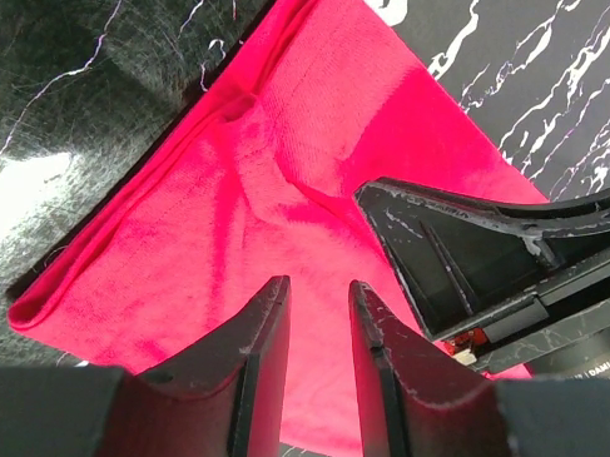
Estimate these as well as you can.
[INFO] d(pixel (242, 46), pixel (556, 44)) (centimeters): 22.7
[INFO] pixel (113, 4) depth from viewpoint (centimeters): 17.3
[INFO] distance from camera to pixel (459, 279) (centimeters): 21.7
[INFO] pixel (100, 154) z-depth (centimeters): 19.4
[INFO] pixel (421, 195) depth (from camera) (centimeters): 22.4
